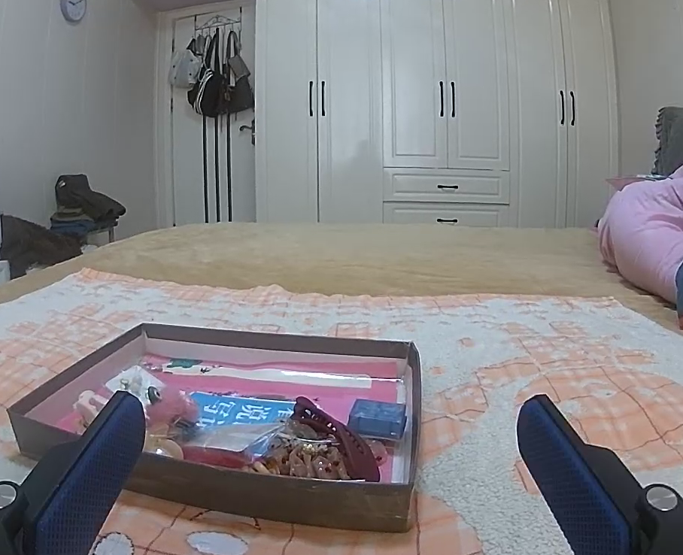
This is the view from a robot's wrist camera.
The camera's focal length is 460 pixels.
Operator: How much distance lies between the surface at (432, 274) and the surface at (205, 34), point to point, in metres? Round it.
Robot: 3.1 meters.
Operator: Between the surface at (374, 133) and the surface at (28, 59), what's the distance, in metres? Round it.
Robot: 2.1 meters.
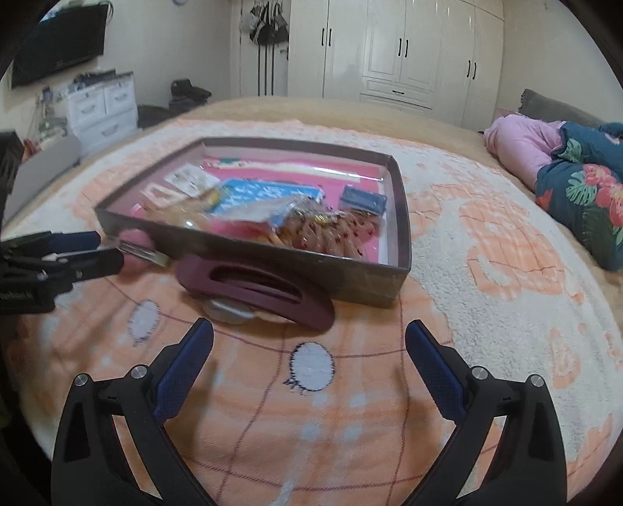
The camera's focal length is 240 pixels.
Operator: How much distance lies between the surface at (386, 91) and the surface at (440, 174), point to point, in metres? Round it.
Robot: 2.3 meters.
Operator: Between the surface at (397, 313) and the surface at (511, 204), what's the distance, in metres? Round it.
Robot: 0.4 meters.
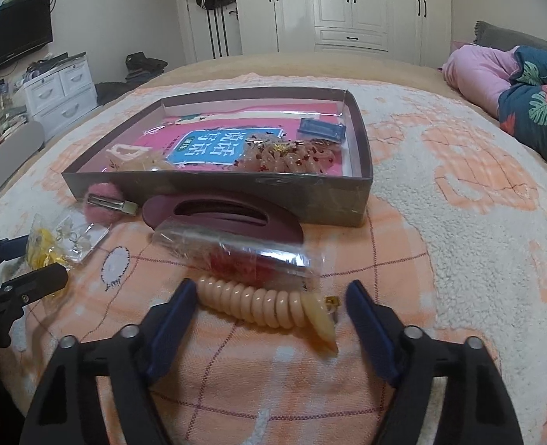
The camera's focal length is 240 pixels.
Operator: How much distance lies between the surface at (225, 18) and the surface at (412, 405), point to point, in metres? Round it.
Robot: 3.5 meters.
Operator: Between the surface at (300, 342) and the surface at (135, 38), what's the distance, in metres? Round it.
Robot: 2.9 meters.
